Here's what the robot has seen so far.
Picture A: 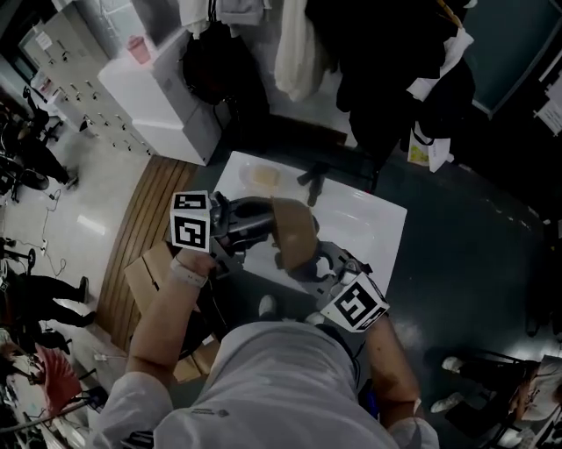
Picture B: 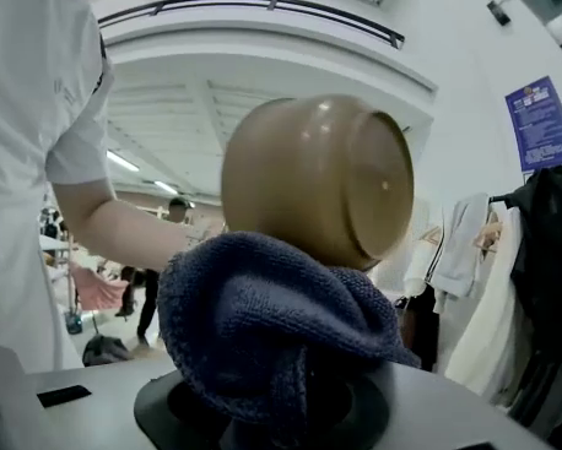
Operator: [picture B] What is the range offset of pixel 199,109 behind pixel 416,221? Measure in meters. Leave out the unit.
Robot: 0.84
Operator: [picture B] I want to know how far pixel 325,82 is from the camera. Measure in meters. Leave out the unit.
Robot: 1.21
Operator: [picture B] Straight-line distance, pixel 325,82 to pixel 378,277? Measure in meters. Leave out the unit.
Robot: 1.39
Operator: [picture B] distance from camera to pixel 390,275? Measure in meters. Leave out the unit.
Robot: 1.04
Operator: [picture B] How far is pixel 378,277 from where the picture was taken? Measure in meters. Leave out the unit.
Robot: 1.05
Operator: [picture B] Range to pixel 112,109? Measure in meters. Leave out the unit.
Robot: 1.78
